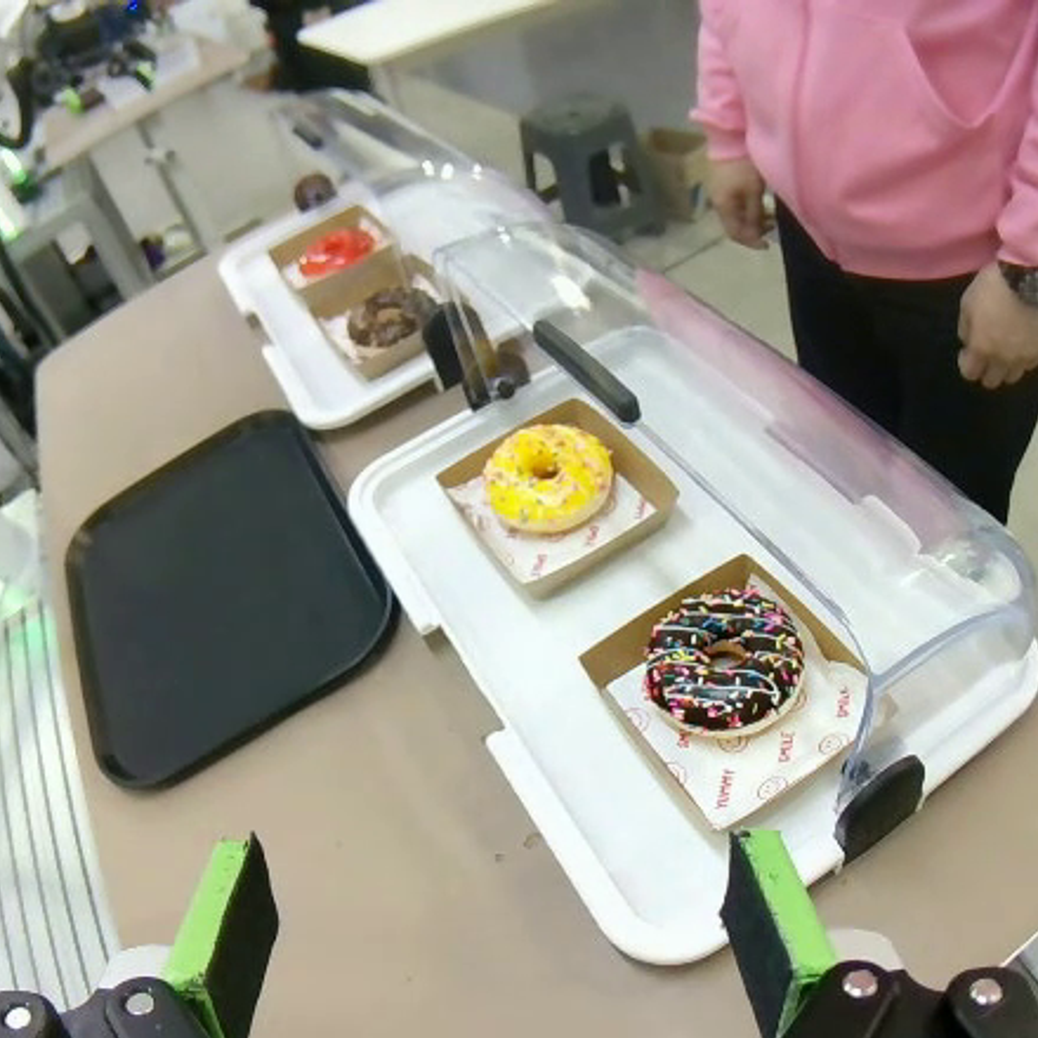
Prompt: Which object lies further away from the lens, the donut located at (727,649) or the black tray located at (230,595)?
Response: The black tray is further away.

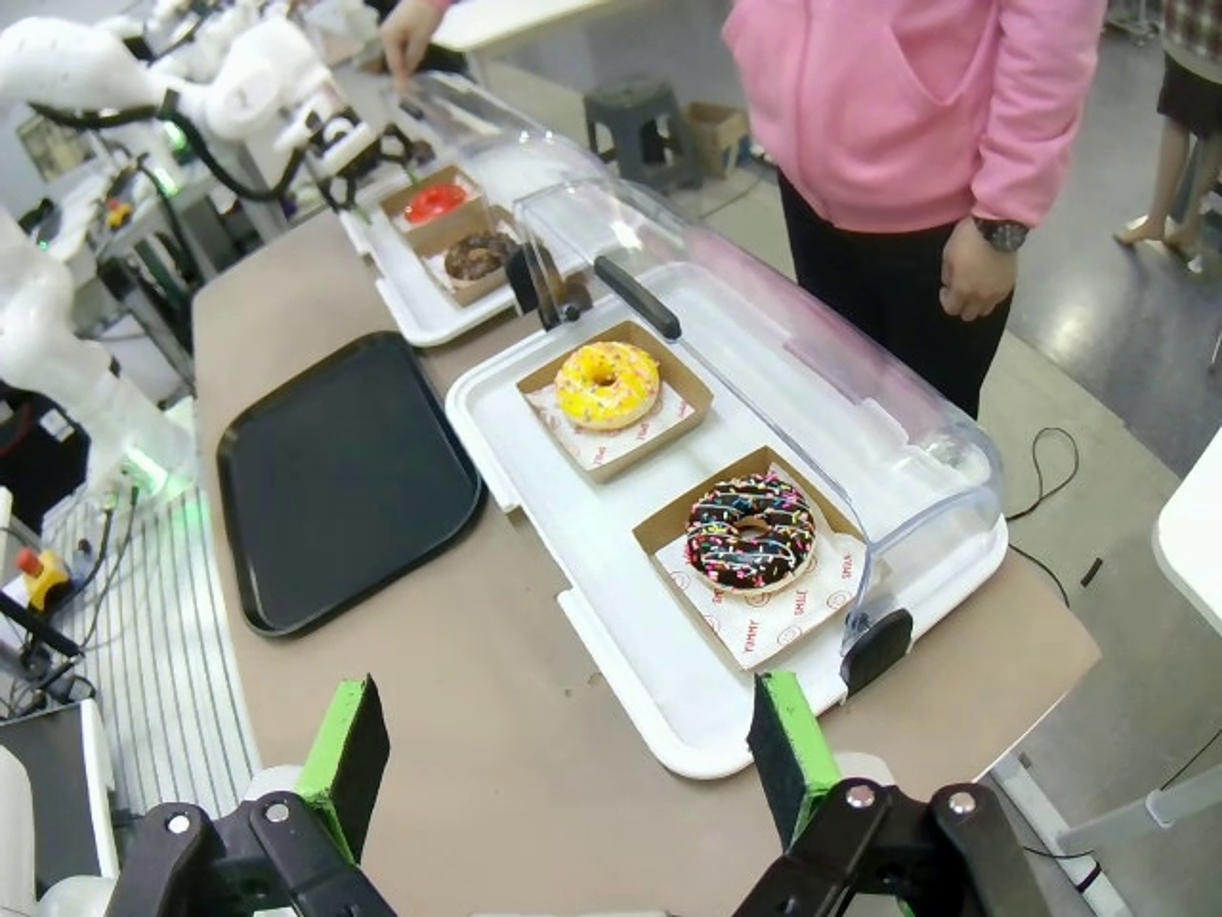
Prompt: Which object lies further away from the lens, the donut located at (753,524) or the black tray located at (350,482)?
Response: The black tray is further away.

